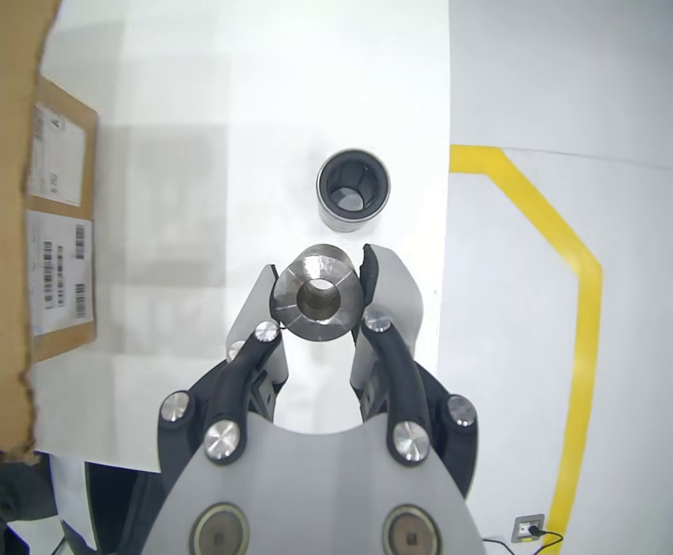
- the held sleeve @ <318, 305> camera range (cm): 10.5
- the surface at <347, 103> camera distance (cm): 23.6
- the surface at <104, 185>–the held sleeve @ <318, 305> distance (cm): 28.1
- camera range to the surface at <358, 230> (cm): 24.1
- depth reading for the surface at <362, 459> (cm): 5.4
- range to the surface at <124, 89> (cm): 24.1
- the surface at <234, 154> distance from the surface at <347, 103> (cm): 12.0
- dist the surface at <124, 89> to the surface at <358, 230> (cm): 28.0
